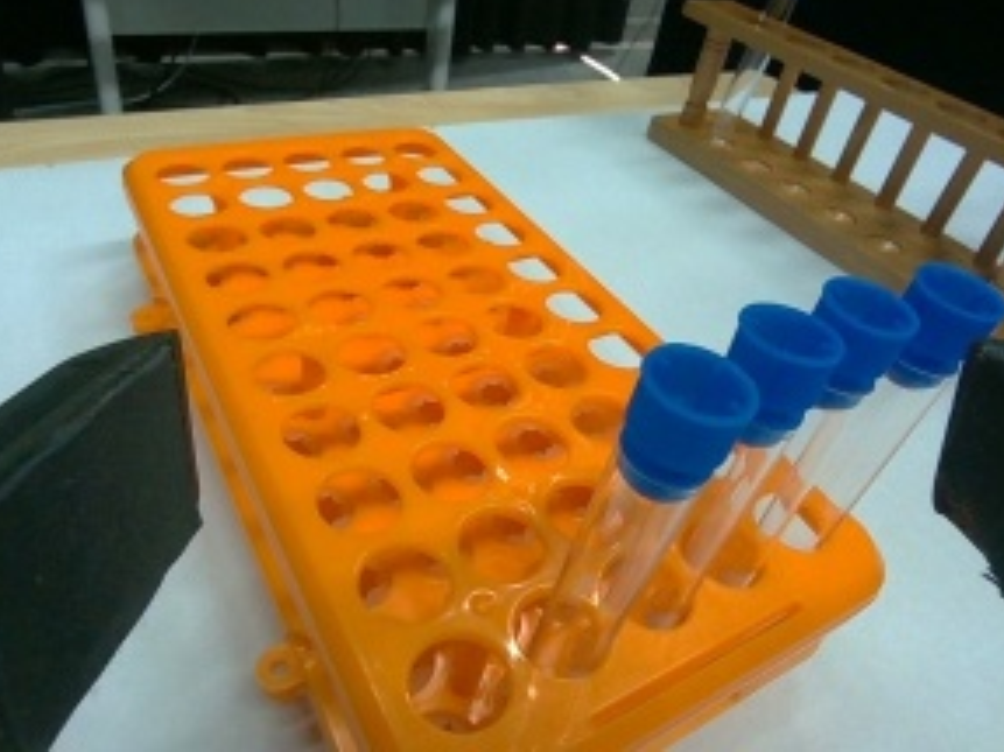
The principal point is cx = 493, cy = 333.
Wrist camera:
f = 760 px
<question>where is the blue-capped tube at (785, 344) relative to the camera? answer as x, y, z in meters, using x right, y up, z backward.</question>
<answer>0.045, -0.002, -0.118</answer>
